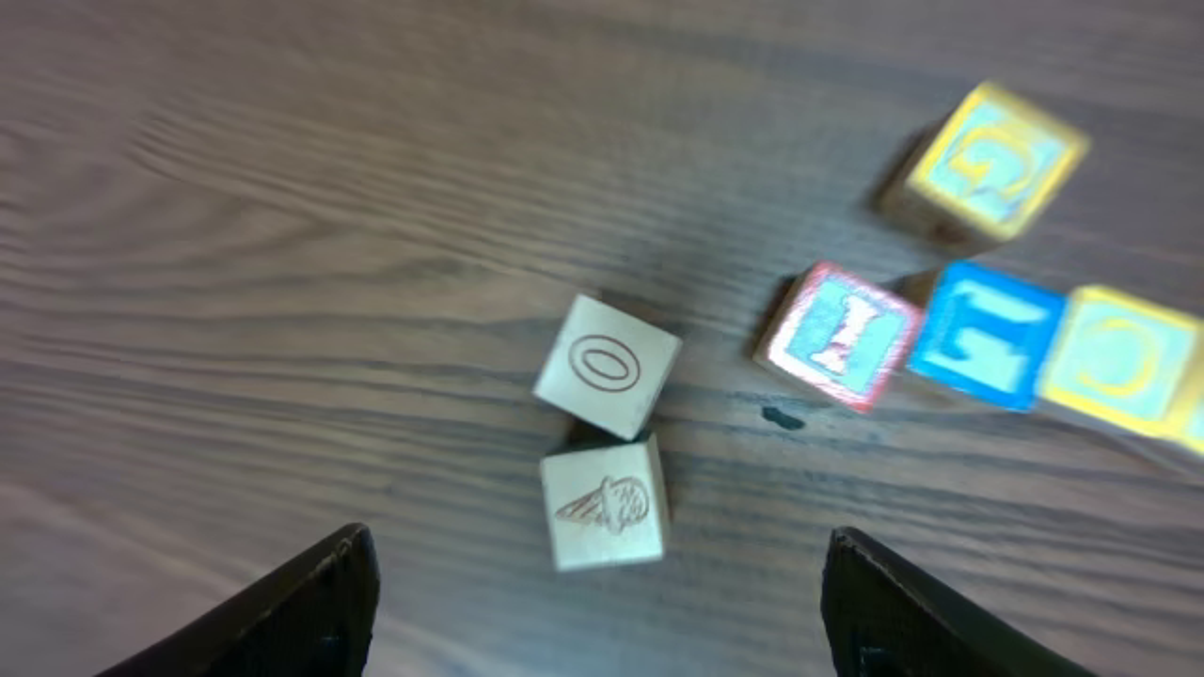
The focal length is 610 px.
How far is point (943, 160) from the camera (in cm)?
15.0
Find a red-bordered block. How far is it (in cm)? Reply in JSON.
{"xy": [838, 339], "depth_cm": 15.3}
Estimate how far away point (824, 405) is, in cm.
18.2
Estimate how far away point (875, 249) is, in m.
0.182
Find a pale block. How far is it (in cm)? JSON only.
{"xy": [984, 175], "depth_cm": 14.8}
